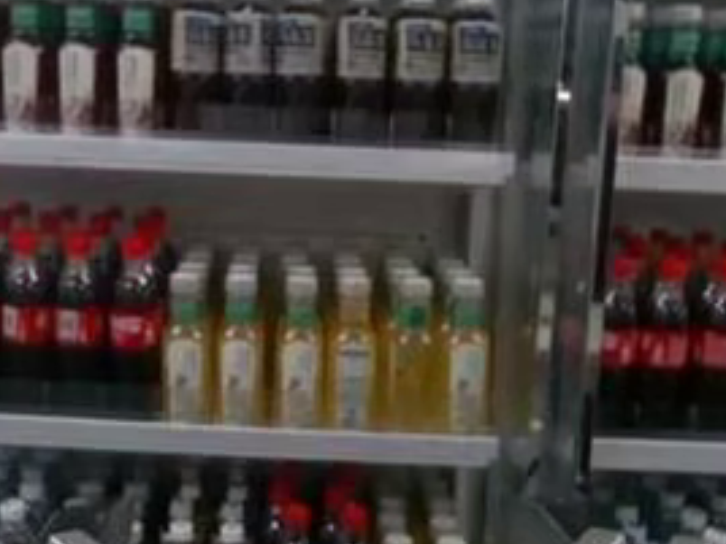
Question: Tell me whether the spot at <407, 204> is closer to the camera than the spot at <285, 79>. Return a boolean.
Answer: false

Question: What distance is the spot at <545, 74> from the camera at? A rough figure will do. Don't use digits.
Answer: one hundred five centimetres

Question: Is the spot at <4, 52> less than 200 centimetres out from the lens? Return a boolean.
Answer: true

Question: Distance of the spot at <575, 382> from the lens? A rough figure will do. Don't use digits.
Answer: one hundred four centimetres

